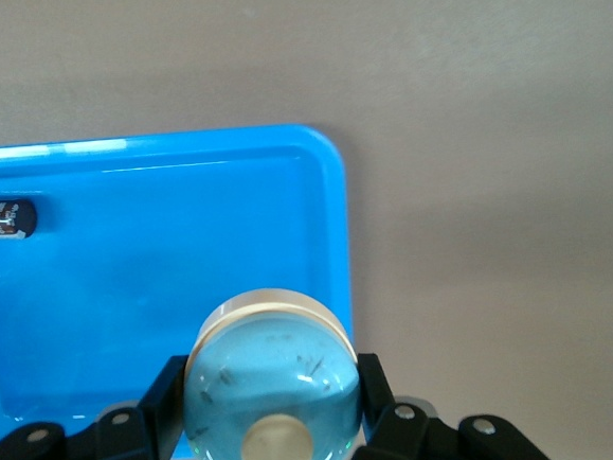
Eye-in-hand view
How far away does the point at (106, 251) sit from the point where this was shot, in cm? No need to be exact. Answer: I'd say 32 centimeters.
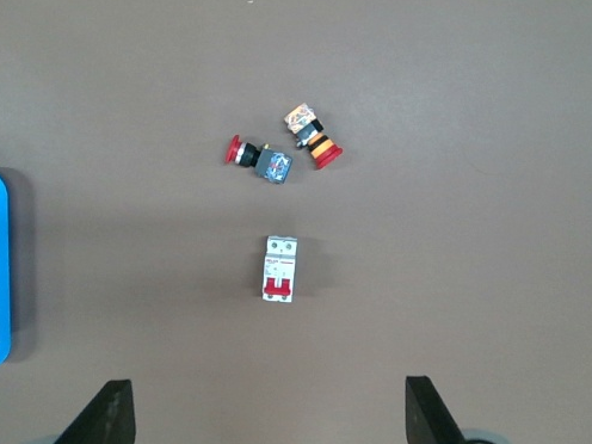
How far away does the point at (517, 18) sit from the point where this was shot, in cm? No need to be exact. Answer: I'd say 56 centimeters.
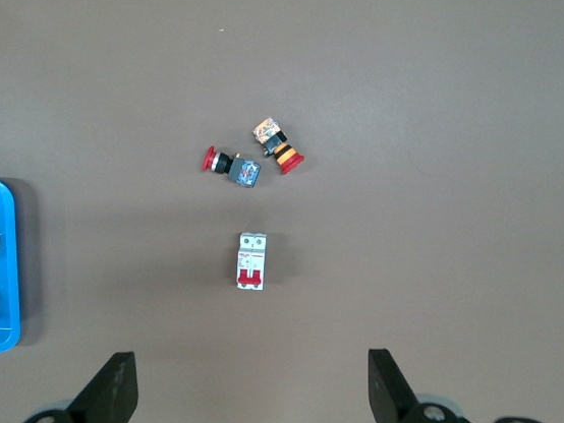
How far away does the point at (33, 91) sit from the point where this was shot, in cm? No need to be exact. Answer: I'd say 56 centimeters.
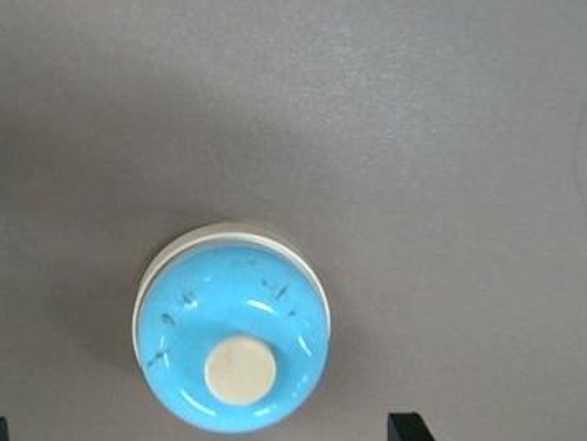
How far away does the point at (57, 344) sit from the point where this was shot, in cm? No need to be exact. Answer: I'd say 21 centimeters.
